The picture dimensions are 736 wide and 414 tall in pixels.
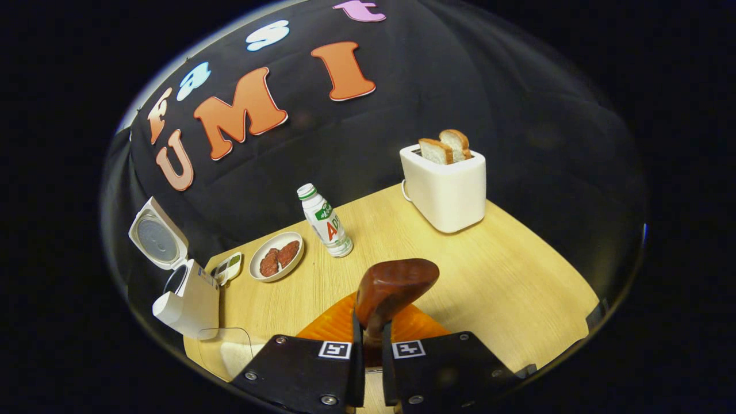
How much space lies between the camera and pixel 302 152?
586 millimetres

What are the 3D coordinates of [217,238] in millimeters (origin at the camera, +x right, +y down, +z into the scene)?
(-757, 161, 679)

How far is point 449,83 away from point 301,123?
578mm

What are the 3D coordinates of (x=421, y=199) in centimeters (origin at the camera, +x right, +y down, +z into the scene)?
(11.6, -2.8, 40.0)

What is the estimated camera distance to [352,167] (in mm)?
646

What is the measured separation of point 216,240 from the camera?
0.683 m

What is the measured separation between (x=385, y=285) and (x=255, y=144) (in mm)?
690

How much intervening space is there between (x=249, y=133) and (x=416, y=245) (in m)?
0.672

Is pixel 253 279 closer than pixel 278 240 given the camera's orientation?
Yes

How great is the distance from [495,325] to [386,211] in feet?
1.414

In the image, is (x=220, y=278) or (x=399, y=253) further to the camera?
(x=220, y=278)

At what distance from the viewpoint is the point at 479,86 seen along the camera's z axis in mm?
485

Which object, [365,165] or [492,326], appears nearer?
[492,326]

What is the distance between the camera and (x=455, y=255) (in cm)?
31.5

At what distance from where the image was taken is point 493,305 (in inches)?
7.75

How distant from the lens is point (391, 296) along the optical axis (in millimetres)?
70

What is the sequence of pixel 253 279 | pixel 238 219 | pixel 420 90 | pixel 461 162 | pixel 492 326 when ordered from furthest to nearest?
pixel 238 219, pixel 420 90, pixel 253 279, pixel 461 162, pixel 492 326

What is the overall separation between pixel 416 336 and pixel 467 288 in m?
0.226

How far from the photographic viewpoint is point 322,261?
426 mm

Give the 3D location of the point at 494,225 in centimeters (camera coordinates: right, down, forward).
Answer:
(27.0, 3.6, 33.5)

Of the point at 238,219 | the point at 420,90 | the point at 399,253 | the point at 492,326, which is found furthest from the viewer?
the point at 238,219

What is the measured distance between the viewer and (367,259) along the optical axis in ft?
1.266

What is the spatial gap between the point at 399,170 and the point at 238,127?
2.098ft
